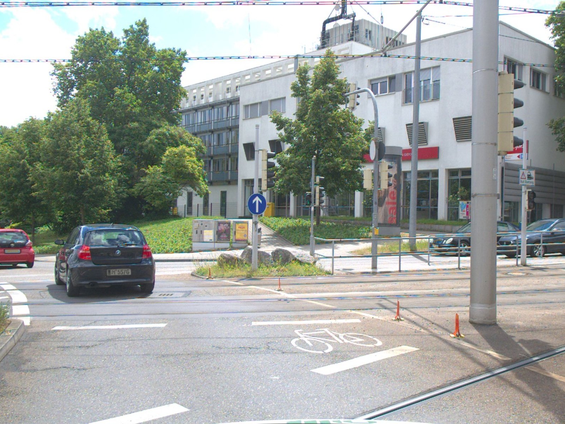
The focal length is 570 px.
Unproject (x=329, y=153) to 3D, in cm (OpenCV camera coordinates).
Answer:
(268, -317, 3240)

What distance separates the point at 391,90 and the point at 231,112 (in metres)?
30.3

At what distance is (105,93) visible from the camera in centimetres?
5314

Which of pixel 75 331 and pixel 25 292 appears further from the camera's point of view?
pixel 25 292

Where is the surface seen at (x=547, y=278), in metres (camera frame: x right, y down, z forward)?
(6.40, 1.52, 13.55)

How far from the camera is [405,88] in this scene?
40.9 m

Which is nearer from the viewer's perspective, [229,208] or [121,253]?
[121,253]

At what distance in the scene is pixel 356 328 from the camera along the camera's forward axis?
8023mm

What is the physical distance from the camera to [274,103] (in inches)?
2040

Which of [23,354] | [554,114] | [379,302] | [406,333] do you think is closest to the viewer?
[23,354]

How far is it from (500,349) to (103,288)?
740cm

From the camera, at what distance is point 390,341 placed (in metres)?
7.09

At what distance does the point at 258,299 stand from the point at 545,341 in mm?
5822

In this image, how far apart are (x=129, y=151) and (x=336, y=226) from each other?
24108 mm

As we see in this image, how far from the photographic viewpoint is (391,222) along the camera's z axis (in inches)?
1244

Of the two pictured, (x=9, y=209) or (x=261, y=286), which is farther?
(x=9, y=209)

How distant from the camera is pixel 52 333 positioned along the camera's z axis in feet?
27.6

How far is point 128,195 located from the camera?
50.5 metres

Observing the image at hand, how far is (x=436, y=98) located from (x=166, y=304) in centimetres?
3188

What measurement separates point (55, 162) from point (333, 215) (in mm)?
19592

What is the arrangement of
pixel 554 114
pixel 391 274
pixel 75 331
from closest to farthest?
pixel 75 331 → pixel 391 274 → pixel 554 114

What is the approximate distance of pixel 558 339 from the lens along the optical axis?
23.2 ft

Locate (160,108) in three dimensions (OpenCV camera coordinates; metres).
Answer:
(-12.23, -9.86, 57.38)
